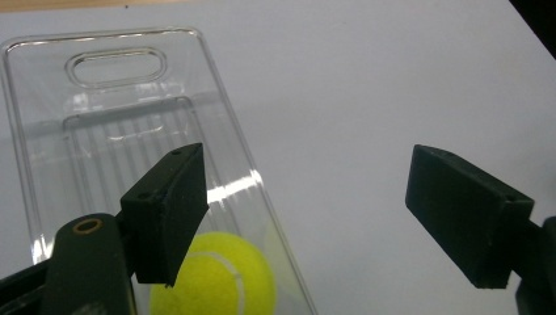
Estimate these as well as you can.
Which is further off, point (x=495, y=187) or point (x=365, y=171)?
Point (x=365, y=171).
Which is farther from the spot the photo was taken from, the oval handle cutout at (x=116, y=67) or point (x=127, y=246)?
The oval handle cutout at (x=116, y=67).
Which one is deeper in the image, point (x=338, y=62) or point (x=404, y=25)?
Point (x=404, y=25).
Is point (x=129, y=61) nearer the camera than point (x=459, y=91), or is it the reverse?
Point (x=129, y=61).
